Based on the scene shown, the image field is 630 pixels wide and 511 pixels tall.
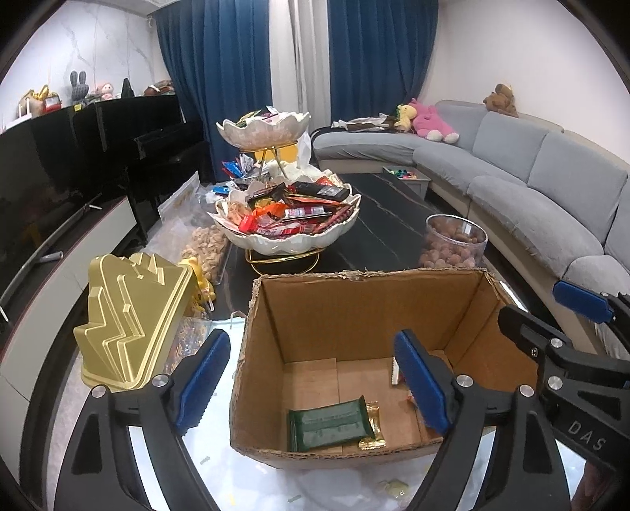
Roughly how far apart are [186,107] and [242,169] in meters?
2.05

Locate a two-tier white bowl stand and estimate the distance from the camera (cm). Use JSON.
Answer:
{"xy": [289, 245], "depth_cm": 36.1}

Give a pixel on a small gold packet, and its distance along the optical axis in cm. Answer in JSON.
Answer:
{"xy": [373, 416], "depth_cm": 22.6}

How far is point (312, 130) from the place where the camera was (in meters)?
2.20

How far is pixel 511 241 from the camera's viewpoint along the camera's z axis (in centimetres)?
79.4

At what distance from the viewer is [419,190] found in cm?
150.6

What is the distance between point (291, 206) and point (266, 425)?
331mm

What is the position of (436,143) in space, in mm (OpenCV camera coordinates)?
(1037, -1033, 1638)

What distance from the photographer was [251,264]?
47.1cm

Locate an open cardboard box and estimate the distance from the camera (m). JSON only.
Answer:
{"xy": [272, 314], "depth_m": 0.236}

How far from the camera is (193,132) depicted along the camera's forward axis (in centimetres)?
183.6

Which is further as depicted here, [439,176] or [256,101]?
[256,101]

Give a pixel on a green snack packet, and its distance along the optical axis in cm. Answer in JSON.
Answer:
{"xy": [328, 424], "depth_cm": 21.6}

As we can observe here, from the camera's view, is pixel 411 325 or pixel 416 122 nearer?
pixel 411 325

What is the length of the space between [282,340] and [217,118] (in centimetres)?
246.0

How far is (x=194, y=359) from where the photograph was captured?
0.289ft

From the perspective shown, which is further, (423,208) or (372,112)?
(372,112)

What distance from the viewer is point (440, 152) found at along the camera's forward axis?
52.99 inches

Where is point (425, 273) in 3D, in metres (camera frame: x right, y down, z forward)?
(0.105, 0.006, 0.208)

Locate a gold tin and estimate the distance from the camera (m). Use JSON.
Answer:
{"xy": [130, 322], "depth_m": 0.196}

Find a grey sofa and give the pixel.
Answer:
(531, 188)

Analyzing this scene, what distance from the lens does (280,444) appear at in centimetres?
20.5

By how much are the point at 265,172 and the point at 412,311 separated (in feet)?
2.23
